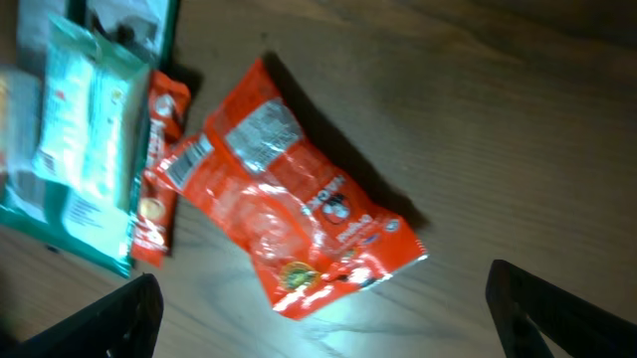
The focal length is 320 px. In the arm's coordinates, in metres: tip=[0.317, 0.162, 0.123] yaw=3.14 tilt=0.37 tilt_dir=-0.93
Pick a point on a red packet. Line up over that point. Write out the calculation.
Red packet: pixel (328, 244)
Spot straight below the gripper: (354, 212)
Gap right in the picture ≈ -0.015 m
Gap up in the picture ≈ -0.020 m
Picture right, in the arm's axes = (cos(yaw), sin(yaw)) = (cos(3.14), sin(3.14)) = (-1.000, 0.002)
Picture up, in the arm's axes = (-sin(yaw), cos(yaw)) = (-0.002, -1.000)
Move = gap right × picture right + gap up × picture up = -0.015 × (-1.000, 0.002) + (-0.020) × (-0.002, -1.000) = (0.015, 0.020) m
Target = tip + move = (0.317, 0.162) + (0.015, 0.020) = (0.332, 0.182) m
Distance to move = √(0.015² + 0.020²) = 0.025 m
Lined up already (within 0.02 m)? 0.025 ≥ 0.02, so no
